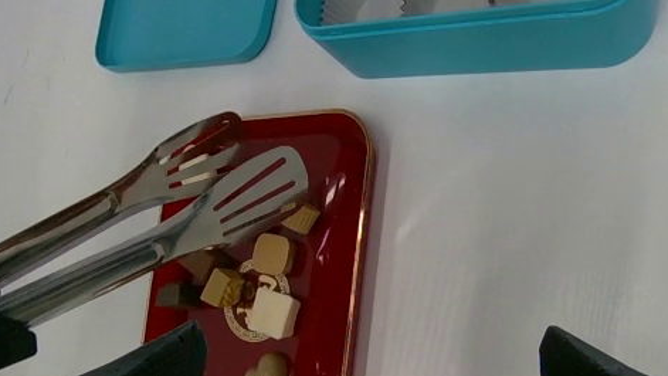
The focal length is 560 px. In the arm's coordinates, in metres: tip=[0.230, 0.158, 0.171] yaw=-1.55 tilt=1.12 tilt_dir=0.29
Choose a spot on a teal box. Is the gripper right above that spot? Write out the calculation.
Teal box: pixel (594, 31)
Where the gripper would land: (522, 355)
Gap right in the picture ≈ 0.049 m
Gap up in the picture ≈ 0.145 m
Picture right, in the arm's axes = (cos(yaw), sin(yaw)) = (cos(-1.55), sin(-1.55)) = (0.021, -1.000)
Picture up, in the arm's axes = (-sin(yaw), cos(yaw)) = (1.000, 0.021)
Move = gap right × picture right + gap up × picture up = 0.049 × (0.021, -1.000) + 0.145 × (1.000, 0.021) = (0.146, -0.046) m
Target = tip + move = (0.230, 0.158) + (0.146, -0.046) = (0.376, 0.112) m
Distance to move = √(0.146² + (-0.046)²) = 0.153 m
Lined up (within 0.02 m)? 0.153 ≥ 0.02, so no
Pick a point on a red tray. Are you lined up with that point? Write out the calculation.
Red tray: pixel (332, 144)
Where the gripper would land: (522, 355)
Gap right in the picture ≈ -0.114 m
Gap up in the picture ≈ 0.133 m
Picture right, in the arm's axes = (cos(yaw), sin(yaw)) = (cos(-1.55), sin(-1.55)) = (0.021, -1.000)
Picture up, in the arm's axes = (-sin(yaw), cos(yaw)) = (1.000, 0.021)
Move = gap right × picture right + gap up × picture up = -0.114 × (0.021, -1.000) + 0.133 × (1.000, 0.021) = (0.131, 0.117) m
Target = tip + move = (0.230, 0.158) + (0.131, 0.117) = (0.361, 0.275) m
Distance to move = √(0.131² + 0.117²) = 0.176 m
Lined up (within 0.02 m)? 0.176 ≥ 0.02, so no
